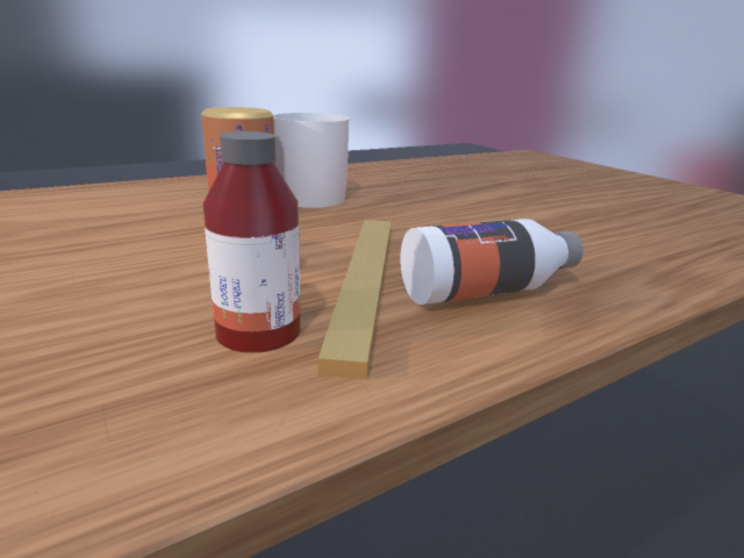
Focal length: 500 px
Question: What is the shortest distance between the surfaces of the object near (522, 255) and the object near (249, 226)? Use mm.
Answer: Approximately 90 millimeters

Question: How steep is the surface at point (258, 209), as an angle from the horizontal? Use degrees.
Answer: Approximately 61°

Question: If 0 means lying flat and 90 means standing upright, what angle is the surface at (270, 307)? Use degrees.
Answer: Approximately 90°

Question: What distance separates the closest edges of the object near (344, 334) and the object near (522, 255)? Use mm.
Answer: Approximately 15 millimeters

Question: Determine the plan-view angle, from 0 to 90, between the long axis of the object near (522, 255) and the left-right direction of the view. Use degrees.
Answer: Approximately 21°

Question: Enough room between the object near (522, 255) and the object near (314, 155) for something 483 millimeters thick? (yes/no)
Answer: No

